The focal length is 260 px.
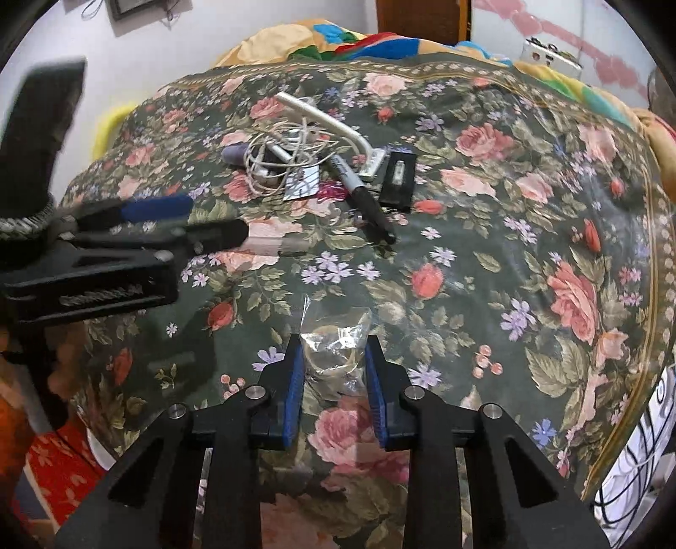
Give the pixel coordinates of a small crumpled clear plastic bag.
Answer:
[336,352]

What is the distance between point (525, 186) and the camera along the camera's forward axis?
16.7 cm

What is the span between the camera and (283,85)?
0.928 ft

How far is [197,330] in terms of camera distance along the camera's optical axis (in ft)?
0.46

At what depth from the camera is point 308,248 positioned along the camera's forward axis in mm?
162

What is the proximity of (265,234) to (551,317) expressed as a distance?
0.20 metres

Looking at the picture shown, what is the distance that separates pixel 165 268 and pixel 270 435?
6.5 cm

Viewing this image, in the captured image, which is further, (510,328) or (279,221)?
(279,221)

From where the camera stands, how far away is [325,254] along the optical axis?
157 millimetres

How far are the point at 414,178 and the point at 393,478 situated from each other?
19.5 centimetres

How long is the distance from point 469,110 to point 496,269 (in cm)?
18.3

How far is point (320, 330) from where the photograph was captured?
5.00 inches

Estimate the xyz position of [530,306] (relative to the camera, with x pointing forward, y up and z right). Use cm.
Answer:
(12.0, -1.6, 11.8)

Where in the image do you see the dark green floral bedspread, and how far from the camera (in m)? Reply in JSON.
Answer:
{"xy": [486, 261], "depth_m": 0.140}

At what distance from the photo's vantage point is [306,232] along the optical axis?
0.555 ft

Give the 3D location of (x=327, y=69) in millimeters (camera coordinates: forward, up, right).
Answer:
(274, 291, -4)

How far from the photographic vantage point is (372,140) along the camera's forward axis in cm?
22.4

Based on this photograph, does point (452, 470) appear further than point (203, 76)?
No
